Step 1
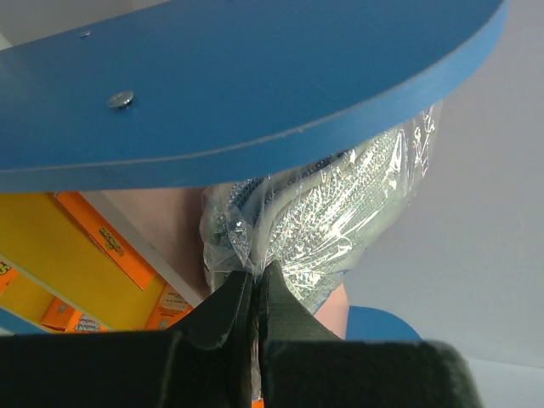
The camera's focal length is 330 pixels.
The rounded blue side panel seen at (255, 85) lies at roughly 10.7cm from the camera.
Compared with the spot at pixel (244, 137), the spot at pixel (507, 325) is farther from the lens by 69.4cm.
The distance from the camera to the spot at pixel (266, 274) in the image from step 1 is 11.9cm.
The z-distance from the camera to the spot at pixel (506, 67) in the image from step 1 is 37.8cm.
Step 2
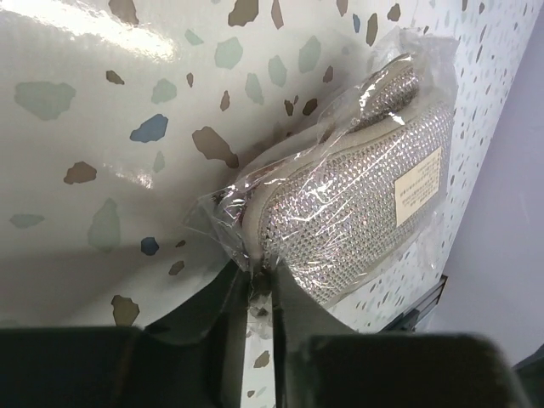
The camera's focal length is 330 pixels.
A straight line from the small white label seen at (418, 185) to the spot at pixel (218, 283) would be 14.0cm long.
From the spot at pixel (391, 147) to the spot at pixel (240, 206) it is 8.6cm.
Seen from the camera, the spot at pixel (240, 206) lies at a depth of 13.5cm.
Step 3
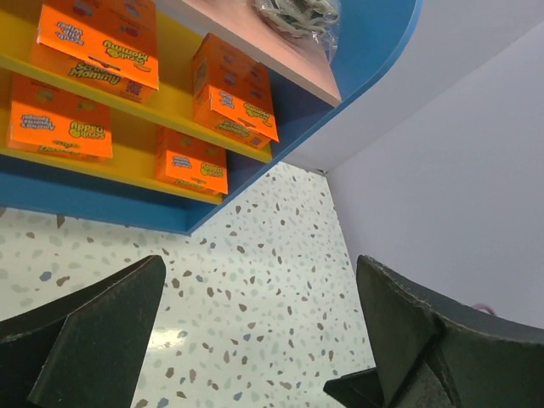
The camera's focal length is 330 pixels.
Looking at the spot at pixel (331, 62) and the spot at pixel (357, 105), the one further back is the spot at pixel (357, 105).
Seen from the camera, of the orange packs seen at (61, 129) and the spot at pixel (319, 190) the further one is the spot at pixel (319, 190).
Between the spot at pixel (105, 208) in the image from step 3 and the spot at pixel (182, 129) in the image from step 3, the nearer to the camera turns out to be the spot at pixel (182, 129) in the image from step 3.
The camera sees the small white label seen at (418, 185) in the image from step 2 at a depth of 19.5cm.
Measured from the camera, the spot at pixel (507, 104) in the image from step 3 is 77.6cm away.
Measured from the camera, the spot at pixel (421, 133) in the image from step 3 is 92.7cm away.
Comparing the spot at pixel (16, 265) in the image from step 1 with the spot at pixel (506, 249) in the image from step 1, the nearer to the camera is the spot at pixel (16, 265) in the image from step 1.
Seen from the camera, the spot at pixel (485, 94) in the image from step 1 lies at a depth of 40.4cm.
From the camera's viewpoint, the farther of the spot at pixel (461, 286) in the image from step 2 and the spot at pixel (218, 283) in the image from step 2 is the spot at pixel (461, 286) in the image from step 2.
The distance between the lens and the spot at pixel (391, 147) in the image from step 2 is 16.8cm.
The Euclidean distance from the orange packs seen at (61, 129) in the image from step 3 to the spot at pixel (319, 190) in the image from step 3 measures 77.3cm.
